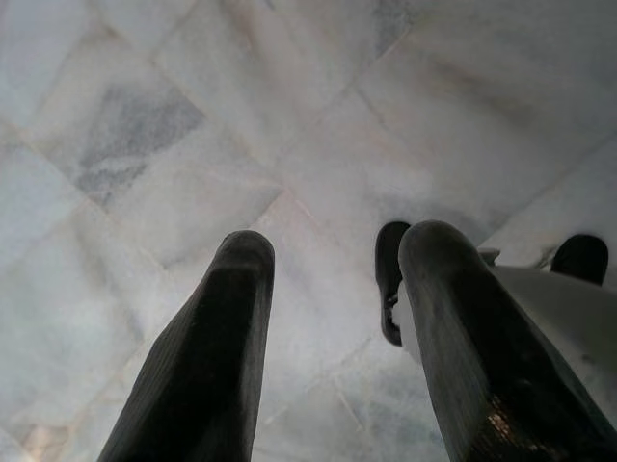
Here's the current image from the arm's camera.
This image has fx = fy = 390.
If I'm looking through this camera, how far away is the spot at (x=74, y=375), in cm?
69.9

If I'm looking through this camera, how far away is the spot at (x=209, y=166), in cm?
64.5

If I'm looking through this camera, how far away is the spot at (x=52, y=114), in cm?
67.3

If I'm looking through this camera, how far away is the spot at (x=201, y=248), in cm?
65.6

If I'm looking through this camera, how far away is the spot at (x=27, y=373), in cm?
71.1

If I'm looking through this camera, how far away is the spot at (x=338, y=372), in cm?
64.1

